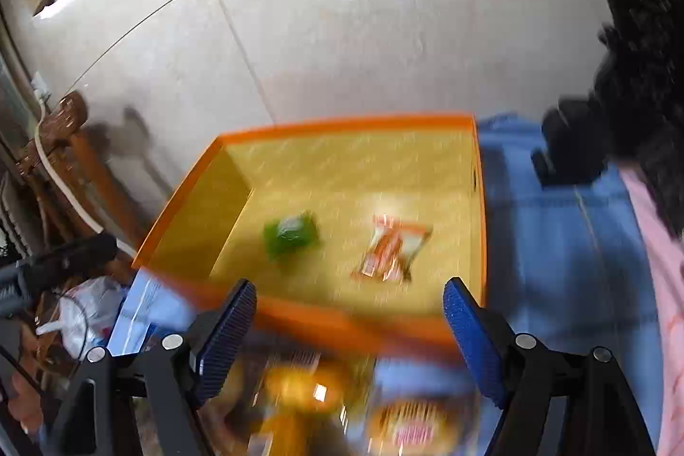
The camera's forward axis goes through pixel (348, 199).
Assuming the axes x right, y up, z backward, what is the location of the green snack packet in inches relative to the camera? [-3.1, -1.6, -13.9]
